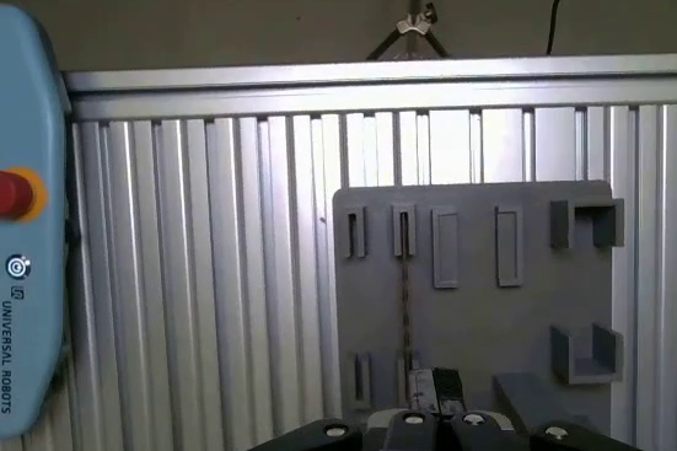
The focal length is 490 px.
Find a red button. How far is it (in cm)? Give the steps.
Position in the image: (15, 187)
Opposite edges: (16, 175), (16, 218)
Span in pixels = 218 - 175 = 43 px
Real span: about 2.9 cm
Depth = focal length * real span / span in pixels = 490 * 2.9 / 43 = 33.0 cm
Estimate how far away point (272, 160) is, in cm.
36.3
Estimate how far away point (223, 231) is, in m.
0.37
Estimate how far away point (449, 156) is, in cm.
36.3
